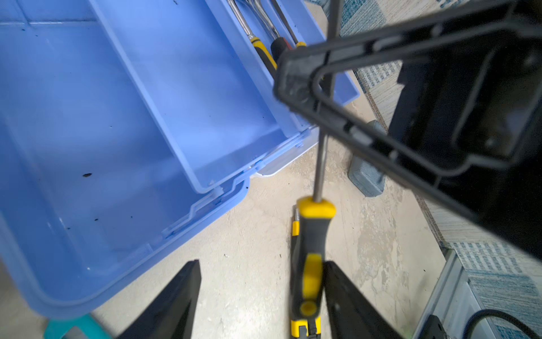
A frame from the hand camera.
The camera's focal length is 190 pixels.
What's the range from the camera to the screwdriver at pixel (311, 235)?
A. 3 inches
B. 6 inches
A
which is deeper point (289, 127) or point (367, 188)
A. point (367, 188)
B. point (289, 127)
A
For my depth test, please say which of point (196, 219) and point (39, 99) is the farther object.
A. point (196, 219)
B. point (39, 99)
B
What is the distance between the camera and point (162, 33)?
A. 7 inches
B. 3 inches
A
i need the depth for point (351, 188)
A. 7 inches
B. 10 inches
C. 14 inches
C
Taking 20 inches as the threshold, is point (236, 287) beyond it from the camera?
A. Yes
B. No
B
